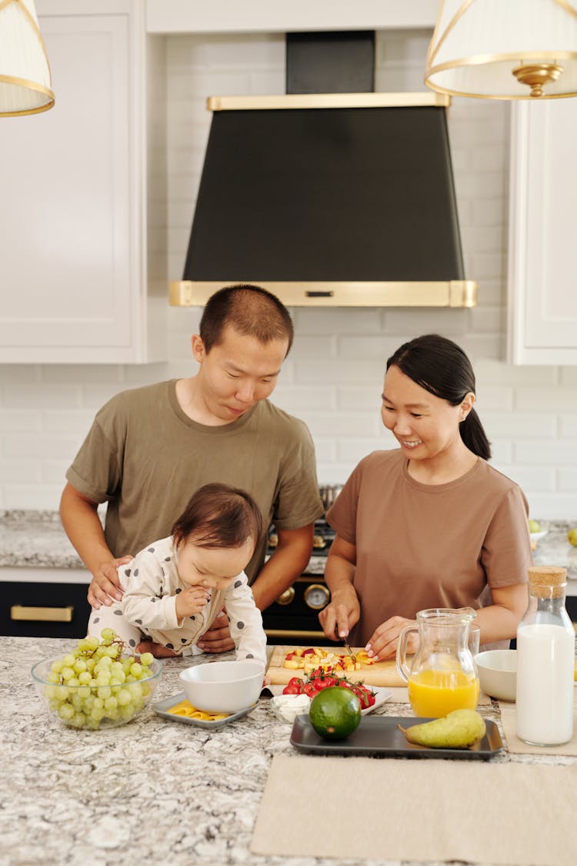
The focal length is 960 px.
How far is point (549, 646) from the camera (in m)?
1.501
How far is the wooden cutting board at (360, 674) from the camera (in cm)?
183.7
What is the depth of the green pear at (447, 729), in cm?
146.6
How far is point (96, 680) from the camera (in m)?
1.541
